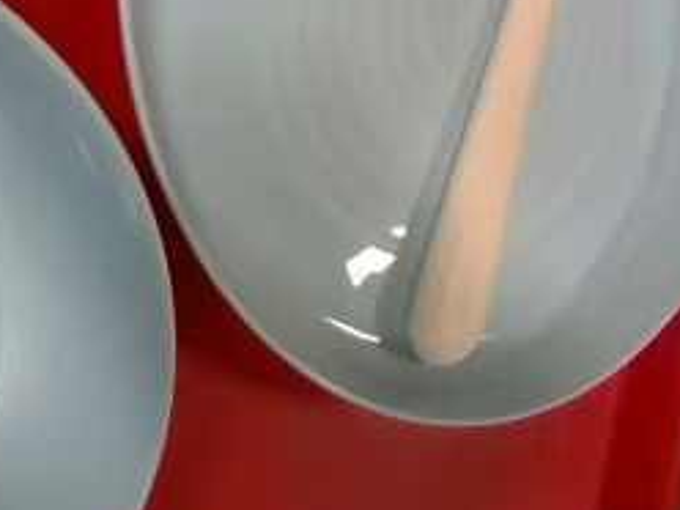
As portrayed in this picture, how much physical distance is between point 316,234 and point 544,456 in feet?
0.33

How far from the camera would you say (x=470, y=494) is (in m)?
0.24

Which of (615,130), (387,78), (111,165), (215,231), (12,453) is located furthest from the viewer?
(615,130)

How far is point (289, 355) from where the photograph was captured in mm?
181

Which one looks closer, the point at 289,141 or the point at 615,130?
the point at 289,141

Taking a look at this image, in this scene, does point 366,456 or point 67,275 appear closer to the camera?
point 67,275

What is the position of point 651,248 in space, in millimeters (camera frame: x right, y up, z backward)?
(80, 1, -252)

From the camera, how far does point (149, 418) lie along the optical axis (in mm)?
134

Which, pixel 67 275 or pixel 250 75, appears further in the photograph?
pixel 250 75

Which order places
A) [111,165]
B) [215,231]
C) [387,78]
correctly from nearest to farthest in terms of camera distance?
[111,165]
[215,231]
[387,78]

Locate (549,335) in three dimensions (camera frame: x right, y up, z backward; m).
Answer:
(0.052, -0.021, -0.237)

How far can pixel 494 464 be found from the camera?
245 mm

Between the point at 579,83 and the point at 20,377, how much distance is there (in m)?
0.16

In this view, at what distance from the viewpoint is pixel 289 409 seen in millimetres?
206

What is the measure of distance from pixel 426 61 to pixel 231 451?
0.10 m

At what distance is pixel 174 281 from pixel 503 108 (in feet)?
0.30

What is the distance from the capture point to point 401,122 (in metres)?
0.21

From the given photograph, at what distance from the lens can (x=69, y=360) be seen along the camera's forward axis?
5.89 inches

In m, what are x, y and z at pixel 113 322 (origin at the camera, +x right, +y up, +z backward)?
(-0.037, -0.011, -0.140)

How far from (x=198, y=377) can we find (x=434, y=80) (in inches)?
3.46

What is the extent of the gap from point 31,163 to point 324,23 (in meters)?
0.08

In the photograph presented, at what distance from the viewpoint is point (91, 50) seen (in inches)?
6.83

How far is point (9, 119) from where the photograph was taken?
136 mm
